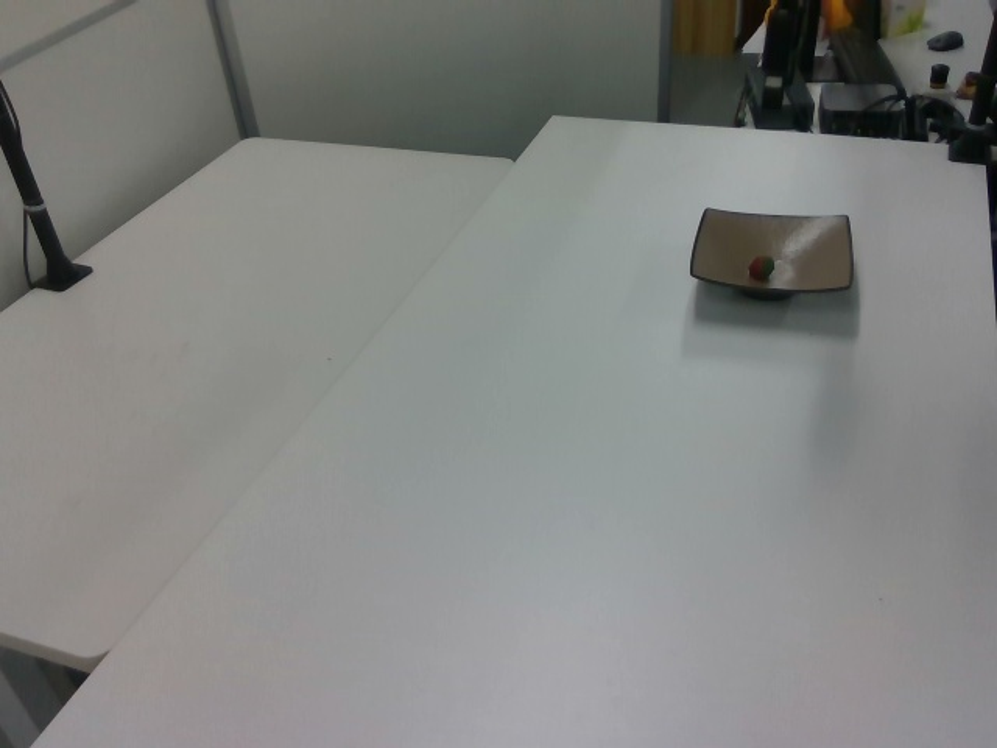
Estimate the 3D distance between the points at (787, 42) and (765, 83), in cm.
5.7
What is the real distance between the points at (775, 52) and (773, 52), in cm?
0.2
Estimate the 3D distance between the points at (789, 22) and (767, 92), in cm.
7.8
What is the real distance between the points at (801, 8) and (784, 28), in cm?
7.9
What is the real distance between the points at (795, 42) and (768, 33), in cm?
4.4
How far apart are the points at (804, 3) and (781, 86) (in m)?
0.120
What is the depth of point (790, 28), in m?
0.962
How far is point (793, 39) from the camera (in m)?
0.998
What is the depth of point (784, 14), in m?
0.960
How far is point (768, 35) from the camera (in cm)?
97.2
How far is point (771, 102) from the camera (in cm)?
101.9
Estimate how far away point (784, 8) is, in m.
0.984
